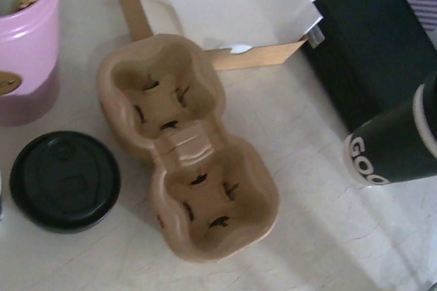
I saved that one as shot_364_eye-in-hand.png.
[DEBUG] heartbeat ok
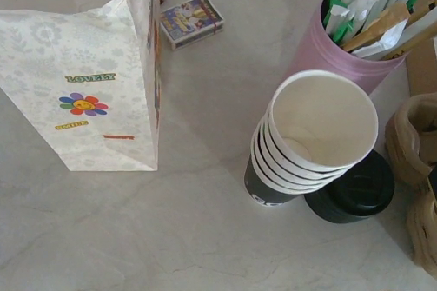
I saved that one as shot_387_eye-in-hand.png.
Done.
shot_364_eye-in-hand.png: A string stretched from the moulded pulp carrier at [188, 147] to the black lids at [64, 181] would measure 10.9 cm.
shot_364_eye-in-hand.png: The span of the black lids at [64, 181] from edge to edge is 8.5 cm.
